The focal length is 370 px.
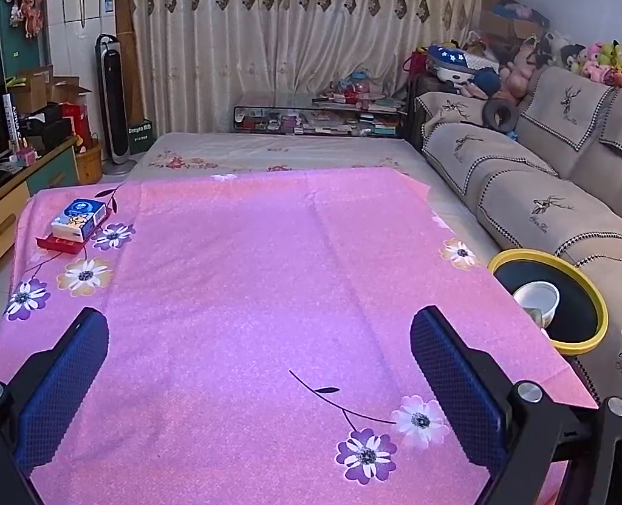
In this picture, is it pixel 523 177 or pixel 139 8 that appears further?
pixel 139 8

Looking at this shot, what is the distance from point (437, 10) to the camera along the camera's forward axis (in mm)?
2383

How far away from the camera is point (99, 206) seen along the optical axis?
45.9cm

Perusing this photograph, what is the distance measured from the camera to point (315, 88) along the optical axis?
2791mm

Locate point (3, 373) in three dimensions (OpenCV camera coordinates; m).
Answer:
(-0.276, 0.125, 0.248)

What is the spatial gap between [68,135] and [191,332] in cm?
212.2

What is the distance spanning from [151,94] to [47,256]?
2.670 m

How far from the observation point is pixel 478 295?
0.416 metres

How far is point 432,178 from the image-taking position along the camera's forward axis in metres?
2.018

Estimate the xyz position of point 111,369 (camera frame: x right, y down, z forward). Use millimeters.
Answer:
(-171, 109, 286)

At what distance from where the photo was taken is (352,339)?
0.352 m

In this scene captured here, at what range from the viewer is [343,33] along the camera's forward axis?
251.0 cm

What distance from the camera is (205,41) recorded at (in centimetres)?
243.1

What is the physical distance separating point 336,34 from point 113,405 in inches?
114.24

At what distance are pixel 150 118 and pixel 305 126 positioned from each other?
1.262 metres

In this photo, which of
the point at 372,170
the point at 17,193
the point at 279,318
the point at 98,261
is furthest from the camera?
the point at 17,193

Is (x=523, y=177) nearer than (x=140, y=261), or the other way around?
(x=140, y=261)

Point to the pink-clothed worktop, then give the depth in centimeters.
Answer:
[258, 295], 39.1 centimeters
